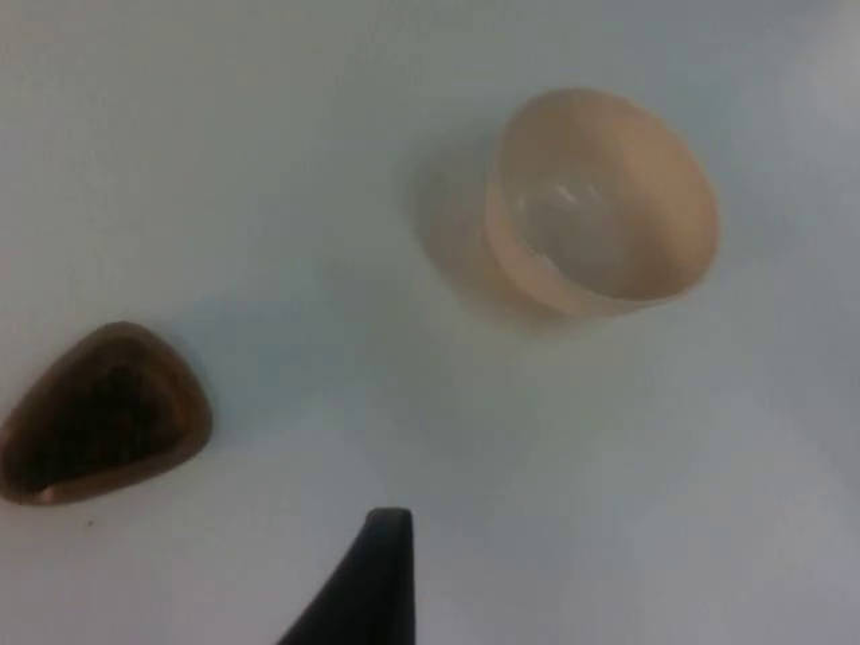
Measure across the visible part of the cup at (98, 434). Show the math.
Real size ≈ 7.0 cm
Opposite edges: (66, 352), (120, 488)
Apparent size = √((120 - 66)² + (488 - 352)²) = 146 px
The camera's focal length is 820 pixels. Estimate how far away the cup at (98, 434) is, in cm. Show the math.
Depth = focal length × real size / apparent size = 820 × 7.0 / 146 = 39.3 cm
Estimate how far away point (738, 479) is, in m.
0.50
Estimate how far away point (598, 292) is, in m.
0.51
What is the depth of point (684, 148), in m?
0.50
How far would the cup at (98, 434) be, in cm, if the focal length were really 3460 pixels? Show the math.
Depth = focal length × real size / apparent size = 3460 × 7.0 / 146 = 165.9 cm
